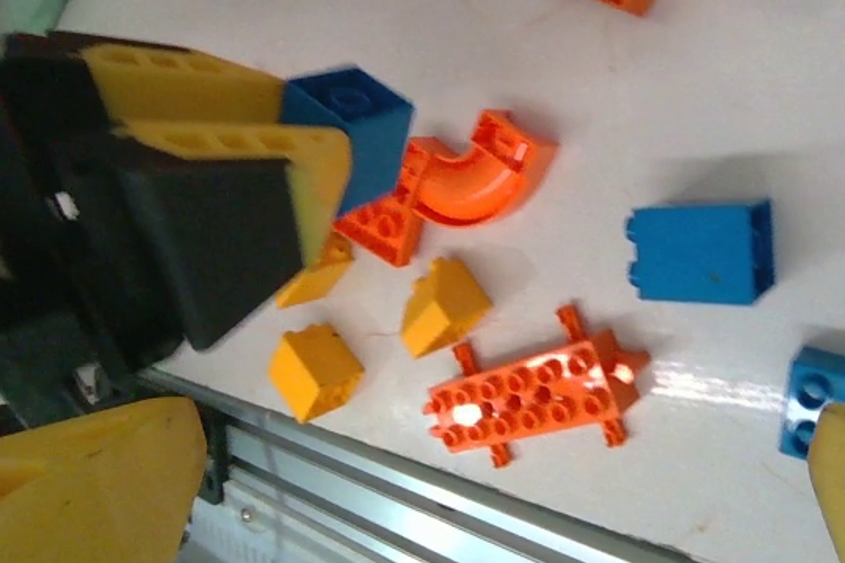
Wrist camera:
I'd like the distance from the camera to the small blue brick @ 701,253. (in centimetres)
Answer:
The small blue brick @ 701,253 sits about 19.7 cm away.
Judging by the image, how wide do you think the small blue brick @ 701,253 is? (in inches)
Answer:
1.2 in or so.
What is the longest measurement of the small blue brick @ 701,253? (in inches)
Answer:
Around 1.7 in, longest side.
